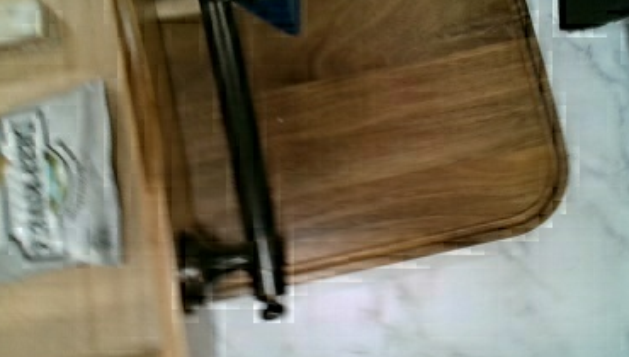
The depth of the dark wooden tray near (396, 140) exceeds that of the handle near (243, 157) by 0.076 meters.
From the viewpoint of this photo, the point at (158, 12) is 0.405 meters away.
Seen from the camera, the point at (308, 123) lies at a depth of 0.403 meters.
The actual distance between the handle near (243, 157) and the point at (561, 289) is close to 0.266 meters.
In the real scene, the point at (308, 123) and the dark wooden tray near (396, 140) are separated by 0.069 meters, point to point.
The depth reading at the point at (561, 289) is 0.404 meters.
